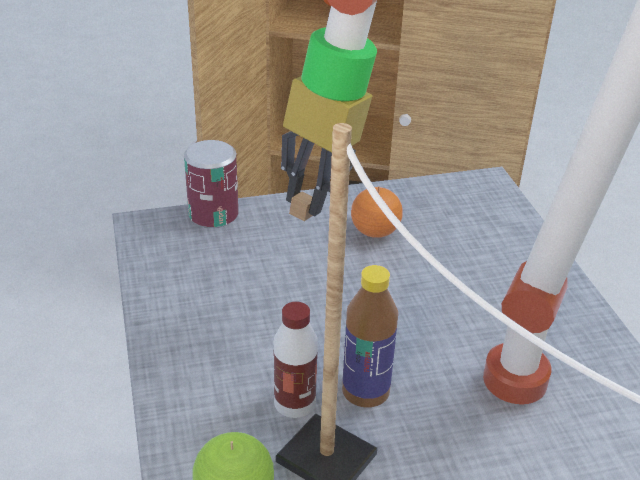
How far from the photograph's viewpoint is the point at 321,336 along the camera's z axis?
3.593 ft

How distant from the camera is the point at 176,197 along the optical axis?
8.500 ft

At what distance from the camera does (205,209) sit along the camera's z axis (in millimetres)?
1247

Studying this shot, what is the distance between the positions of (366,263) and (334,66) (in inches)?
15.22

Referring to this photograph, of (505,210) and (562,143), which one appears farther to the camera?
(562,143)

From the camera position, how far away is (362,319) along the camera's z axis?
0.929 meters

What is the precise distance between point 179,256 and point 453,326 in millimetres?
392

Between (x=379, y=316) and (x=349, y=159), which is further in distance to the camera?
(x=379, y=316)

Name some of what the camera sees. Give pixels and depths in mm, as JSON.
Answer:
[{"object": "cube", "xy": [301, 206], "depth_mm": 1024}]

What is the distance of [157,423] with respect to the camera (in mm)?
976

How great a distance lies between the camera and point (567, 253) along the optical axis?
88.7cm

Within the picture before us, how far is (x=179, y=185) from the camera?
104.02 inches

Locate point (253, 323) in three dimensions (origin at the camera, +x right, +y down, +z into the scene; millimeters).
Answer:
(-85, 107, 1111)

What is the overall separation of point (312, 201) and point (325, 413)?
258 millimetres

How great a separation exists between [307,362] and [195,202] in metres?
0.395

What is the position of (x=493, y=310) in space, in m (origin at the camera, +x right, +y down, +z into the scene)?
(0.138, 0.056, 0.693)

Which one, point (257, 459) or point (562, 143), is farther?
point (562, 143)

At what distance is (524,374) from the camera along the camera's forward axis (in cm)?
100.1
